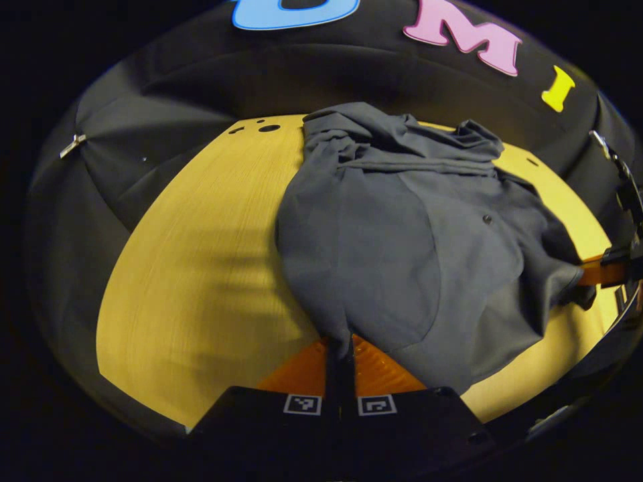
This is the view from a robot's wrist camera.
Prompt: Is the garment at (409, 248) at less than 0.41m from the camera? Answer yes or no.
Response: Yes.

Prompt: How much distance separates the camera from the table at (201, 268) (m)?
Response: ~0.205m.

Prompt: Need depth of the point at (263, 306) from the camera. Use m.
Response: ~0.174m.

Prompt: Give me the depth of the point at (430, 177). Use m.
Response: ~0.280m.

